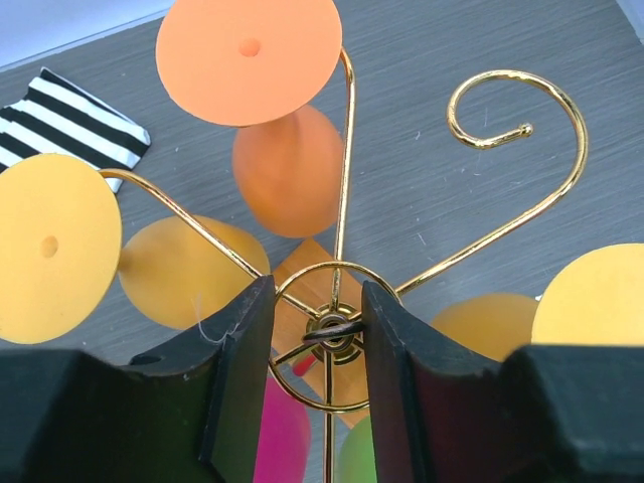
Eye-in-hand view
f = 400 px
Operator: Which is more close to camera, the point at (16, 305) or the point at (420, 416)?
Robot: the point at (420, 416)
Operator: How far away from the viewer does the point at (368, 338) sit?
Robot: approx. 127 mm
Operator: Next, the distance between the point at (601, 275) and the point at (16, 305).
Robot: approx. 211 mm
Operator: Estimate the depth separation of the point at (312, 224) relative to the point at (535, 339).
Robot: approx. 152 mm
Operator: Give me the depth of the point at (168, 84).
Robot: approx. 153 mm
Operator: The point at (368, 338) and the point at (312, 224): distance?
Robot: approx. 155 mm
